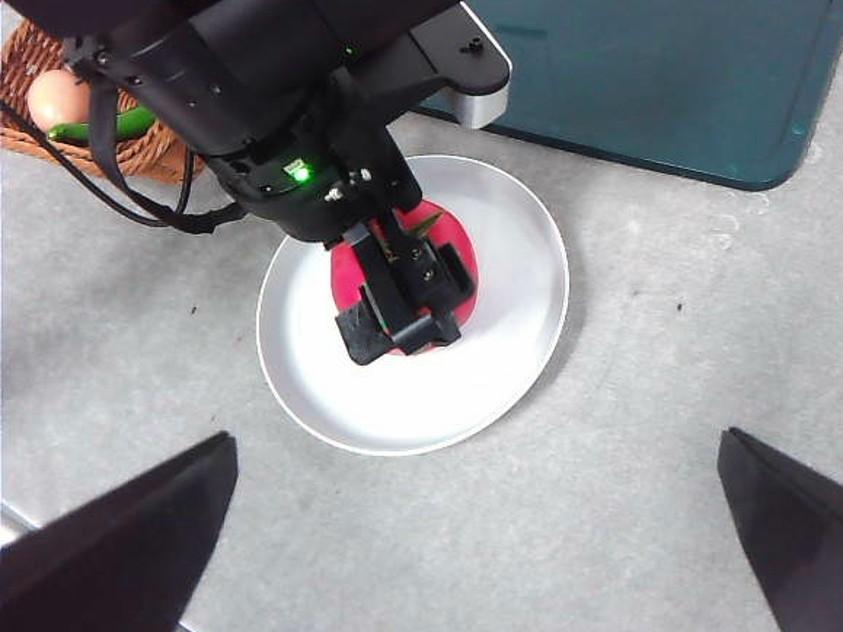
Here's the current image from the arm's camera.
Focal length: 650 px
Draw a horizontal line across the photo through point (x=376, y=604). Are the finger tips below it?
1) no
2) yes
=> 1
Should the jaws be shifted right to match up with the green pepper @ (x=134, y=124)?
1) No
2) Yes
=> 1
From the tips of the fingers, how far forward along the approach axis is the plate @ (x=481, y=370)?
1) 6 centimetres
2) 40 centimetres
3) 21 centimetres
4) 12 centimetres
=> 3
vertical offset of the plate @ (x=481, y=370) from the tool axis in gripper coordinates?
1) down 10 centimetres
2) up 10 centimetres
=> 1
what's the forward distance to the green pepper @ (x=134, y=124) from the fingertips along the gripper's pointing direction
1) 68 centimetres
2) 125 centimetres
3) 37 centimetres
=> 3
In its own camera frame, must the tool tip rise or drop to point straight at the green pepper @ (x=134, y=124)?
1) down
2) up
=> 2
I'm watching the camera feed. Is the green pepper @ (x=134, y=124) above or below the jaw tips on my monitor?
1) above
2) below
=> 1
